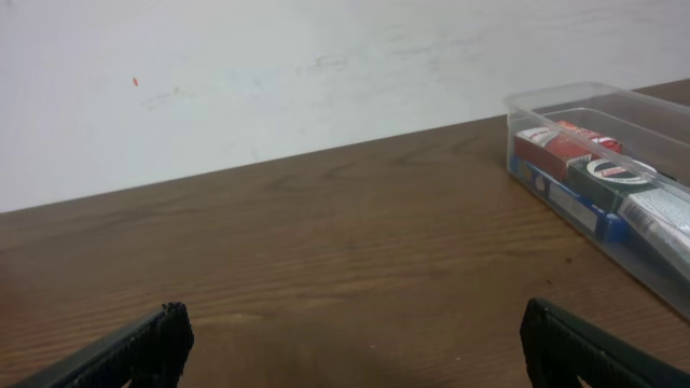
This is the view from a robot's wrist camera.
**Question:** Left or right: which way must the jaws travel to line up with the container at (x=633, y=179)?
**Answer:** Right

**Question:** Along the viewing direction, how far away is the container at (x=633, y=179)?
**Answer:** 32.3 centimeters

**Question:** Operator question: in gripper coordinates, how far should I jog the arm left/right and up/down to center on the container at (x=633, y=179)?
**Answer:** Right by 26.7 centimeters, down by 5.8 centimeters

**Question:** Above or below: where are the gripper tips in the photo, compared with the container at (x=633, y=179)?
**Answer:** Below

